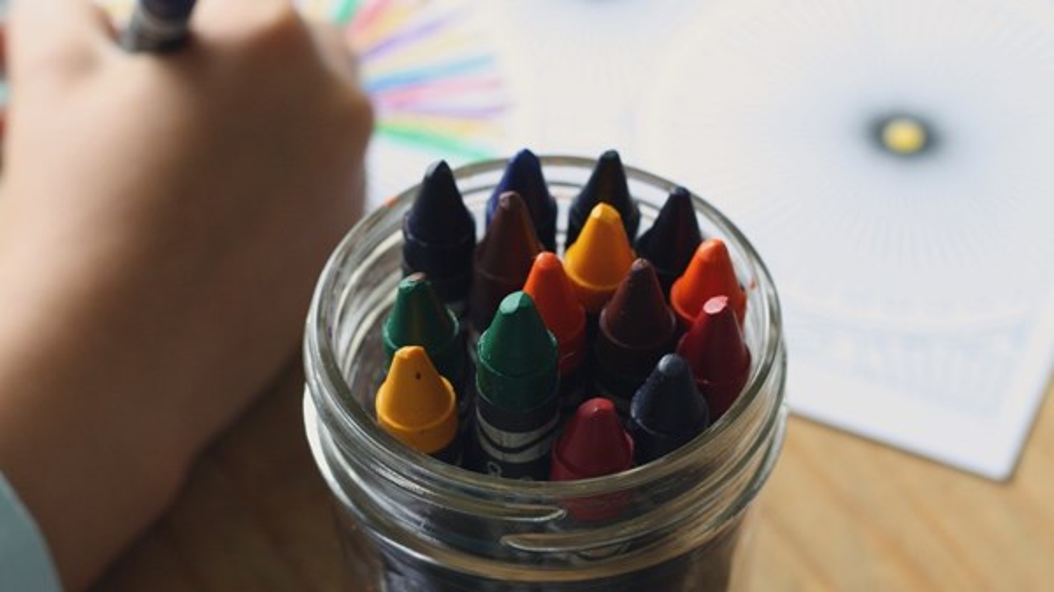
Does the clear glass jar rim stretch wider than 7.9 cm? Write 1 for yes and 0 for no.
0

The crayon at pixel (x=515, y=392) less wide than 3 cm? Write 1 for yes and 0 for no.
1

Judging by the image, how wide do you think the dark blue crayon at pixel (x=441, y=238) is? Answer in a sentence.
The dark blue crayon at pixel (x=441, y=238) measures 1.0 cm across.

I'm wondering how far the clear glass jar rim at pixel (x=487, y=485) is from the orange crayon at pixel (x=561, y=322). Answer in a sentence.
From the orange crayon at pixel (x=561, y=322) to the clear glass jar rim at pixel (x=487, y=485) it is 2.7 cm.

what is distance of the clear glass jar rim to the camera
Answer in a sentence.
The clear glass jar rim has a depth from the camera of 23.0 cm.

